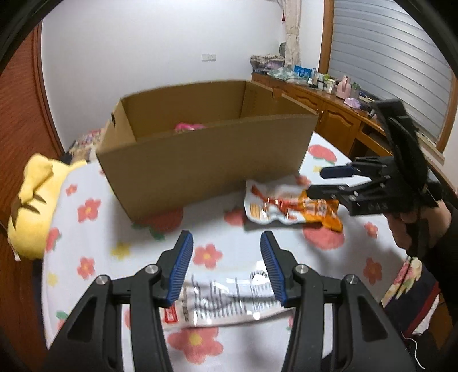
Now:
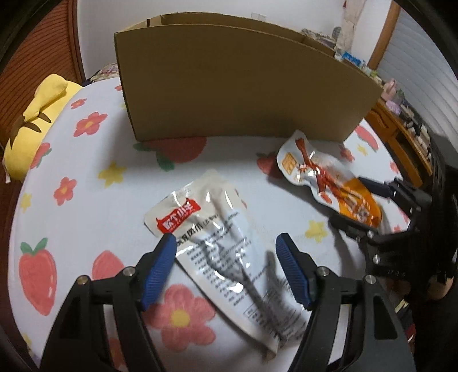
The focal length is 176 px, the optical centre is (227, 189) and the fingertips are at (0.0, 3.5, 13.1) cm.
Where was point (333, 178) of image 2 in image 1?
[289, 199]
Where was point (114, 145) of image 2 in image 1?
[115, 227]
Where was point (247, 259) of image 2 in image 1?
[232, 290]
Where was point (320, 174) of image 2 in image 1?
[279, 203]
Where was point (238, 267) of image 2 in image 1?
[226, 297]
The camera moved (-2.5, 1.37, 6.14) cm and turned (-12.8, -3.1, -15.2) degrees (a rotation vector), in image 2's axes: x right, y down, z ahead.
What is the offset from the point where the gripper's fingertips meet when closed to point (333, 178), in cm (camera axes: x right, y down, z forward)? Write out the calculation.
Same point in image 1: (289, 199)
Lens distortion: too large to triangulate
Estimated depth ≈ 17.1 cm
Right of the camera ≈ 11.9 cm
Down from the camera ≈ -1.3 cm
From the fingertips = (right, down, depth) - fingertips = (11.9, -1.3, 17.1) - (0.0, 3.5, 13.1) = (11.9, -4.8, 4.0) cm
If I closed now, would that point be between the fingertips? no
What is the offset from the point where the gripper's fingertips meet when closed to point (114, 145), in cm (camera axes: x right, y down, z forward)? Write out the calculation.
Same point in image 1: (115, 227)
Lens distortion: too large to triangulate
Estimated depth ≈ 16.7 cm
Right of the camera ≈ -13.0 cm
Down from the camera ≈ -5.1 cm
From the fingertips = (right, down, depth) - fingertips = (-13.0, -5.1, 16.7) - (0.0, 3.5, 13.1) = (-13.0, -8.6, 3.6) cm
If I closed now, would that point be between the fingertips? no
